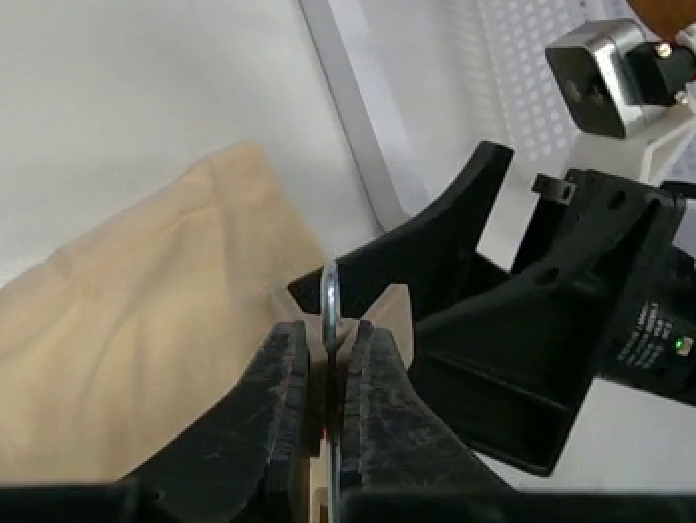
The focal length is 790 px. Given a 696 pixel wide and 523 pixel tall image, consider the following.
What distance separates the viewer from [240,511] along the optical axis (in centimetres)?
6.5

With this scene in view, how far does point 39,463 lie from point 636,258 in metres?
0.206

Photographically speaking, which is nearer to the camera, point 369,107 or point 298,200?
point 298,200

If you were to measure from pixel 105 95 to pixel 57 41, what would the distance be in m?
0.027

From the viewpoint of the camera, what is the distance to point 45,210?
288mm

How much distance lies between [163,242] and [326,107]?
0.150 m

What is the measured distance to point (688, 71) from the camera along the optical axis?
290mm

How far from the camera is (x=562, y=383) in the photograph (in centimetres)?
26.2

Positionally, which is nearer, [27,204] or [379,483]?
[379,483]

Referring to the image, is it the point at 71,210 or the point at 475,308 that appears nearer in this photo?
the point at 475,308

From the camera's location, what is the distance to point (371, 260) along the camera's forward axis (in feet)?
1.136

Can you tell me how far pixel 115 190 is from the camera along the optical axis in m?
0.314

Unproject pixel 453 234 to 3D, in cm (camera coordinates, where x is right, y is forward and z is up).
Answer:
(4.8, 35.4, 1.2)

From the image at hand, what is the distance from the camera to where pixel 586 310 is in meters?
0.257

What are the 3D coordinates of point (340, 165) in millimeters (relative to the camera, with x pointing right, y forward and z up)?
(-4, 431, 52)

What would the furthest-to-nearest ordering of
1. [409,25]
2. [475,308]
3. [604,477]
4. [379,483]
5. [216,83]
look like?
1. [604,477]
2. [409,25]
3. [216,83]
4. [475,308]
5. [379,483]

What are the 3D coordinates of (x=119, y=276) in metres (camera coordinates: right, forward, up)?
(-0.087, 0.304, -0.006)

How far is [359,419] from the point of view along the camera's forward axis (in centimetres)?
9.6

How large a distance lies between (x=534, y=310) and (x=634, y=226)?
42 millimetres

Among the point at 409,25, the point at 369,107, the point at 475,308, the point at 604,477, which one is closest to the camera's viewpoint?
the point at 475,308

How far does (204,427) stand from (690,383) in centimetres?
27.3

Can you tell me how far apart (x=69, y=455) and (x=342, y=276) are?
0.437 feet

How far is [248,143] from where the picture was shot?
37.8cm
